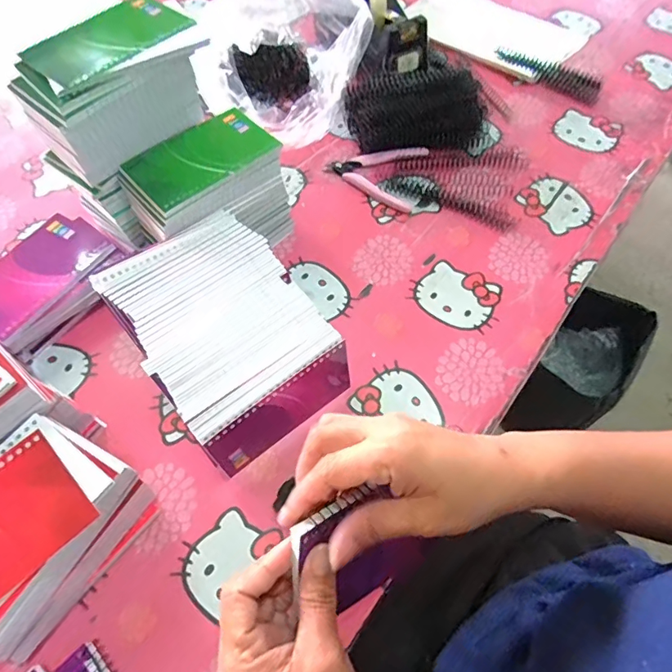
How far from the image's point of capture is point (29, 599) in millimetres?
291

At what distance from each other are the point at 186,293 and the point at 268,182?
0.146 metres

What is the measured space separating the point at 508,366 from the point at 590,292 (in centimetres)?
77.9

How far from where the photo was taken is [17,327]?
16.59 inches

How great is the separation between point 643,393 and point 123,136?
4.619 ft

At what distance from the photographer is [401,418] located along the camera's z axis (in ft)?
0.859

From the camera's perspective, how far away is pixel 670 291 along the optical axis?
4.790ft

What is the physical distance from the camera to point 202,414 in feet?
1.124

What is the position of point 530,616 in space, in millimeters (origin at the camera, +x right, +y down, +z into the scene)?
(136, 196, 329)

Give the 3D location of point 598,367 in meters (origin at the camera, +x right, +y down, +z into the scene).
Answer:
(0.630, 0.075, 1.133)

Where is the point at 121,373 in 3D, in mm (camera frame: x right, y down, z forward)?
(-203, 35, 447)

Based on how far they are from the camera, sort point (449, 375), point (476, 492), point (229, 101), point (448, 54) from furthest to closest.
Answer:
point (448, 54) > point (229, 101) > point (449, 375) > point (476, 492)

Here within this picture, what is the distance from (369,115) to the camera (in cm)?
59.6

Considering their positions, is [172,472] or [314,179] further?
[314,179]

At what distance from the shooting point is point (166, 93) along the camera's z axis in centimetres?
42.8

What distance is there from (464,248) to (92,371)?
40.0 cm

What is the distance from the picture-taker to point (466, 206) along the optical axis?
1.761 ft

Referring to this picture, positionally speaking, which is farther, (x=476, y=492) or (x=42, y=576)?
(x=42, y=576)

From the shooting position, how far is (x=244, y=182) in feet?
1.459

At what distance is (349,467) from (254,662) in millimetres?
99

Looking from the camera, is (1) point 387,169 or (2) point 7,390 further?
(1) point 387,169

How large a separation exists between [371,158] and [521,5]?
18.11 inches

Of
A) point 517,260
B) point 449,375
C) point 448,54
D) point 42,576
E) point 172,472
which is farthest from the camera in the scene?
point 448,54
